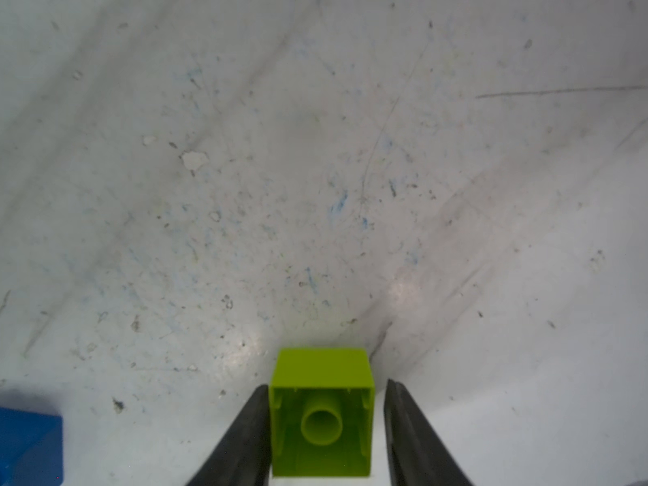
Which horizontal and vertical shift centers the end effector on the wider lime brick at (322, 389)?

Left by 0.3 centimetres, up by 1.5 centimetres

